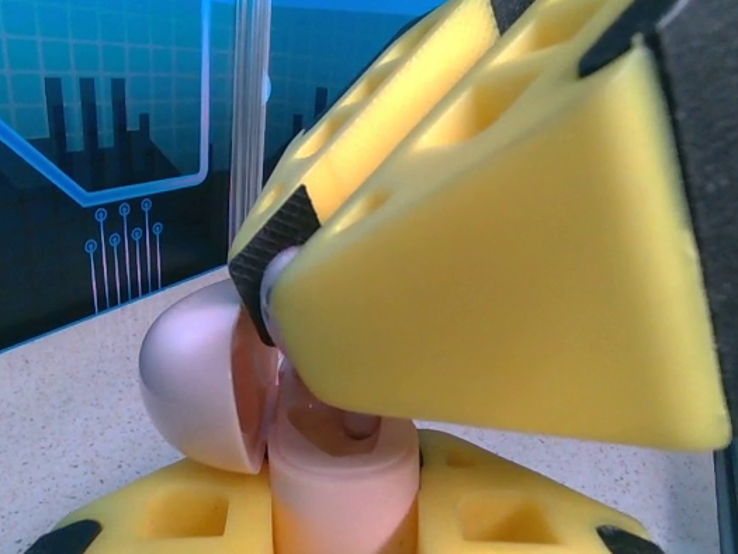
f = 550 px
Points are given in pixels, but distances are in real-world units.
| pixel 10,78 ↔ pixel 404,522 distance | 659 mm |
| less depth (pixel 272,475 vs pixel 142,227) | Pixel 272,475 |
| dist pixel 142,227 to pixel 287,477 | 764 mm |
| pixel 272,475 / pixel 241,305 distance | 22 mm |
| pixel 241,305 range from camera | 72 mm |
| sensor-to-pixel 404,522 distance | 66 mm |
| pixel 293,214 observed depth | 73 mm |
